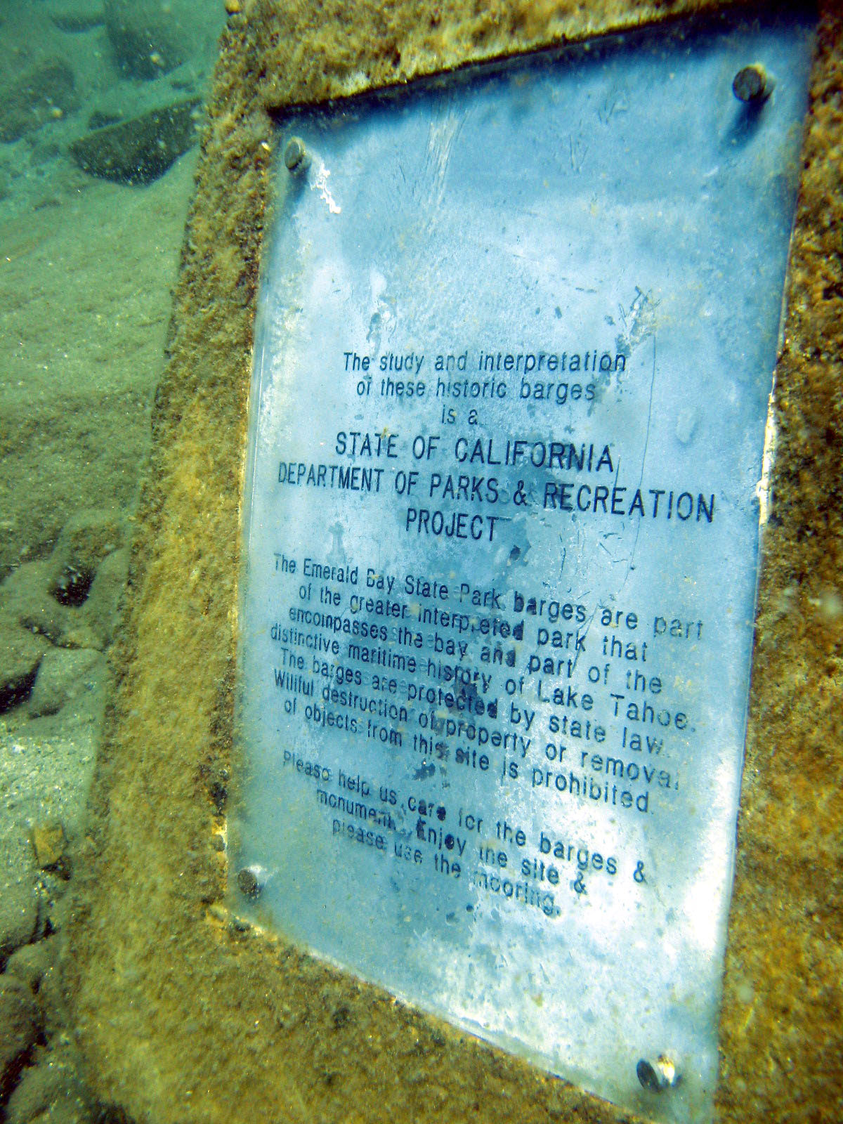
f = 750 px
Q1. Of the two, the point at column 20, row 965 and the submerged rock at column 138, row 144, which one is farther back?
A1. It's the submerged rock at column 138, row 144.

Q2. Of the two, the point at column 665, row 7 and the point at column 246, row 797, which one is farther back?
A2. It's the point at column 246, row 797.

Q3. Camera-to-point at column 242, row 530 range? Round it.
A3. I'd estimate 78 cm.

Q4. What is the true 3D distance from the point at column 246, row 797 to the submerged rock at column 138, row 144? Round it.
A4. 197 cm or so.

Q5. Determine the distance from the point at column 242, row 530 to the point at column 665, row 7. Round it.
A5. Approximately 61 cm.

